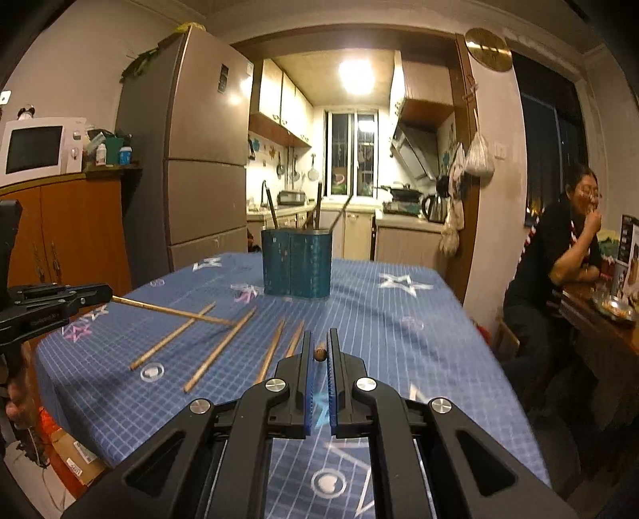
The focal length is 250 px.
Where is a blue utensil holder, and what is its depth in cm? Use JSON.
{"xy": [296, 264], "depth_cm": 48.7}
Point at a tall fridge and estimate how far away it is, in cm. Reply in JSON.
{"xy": [185, 110], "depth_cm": 74.4}
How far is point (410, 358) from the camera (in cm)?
30.7
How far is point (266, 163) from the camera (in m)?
2.799
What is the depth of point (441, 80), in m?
1.156
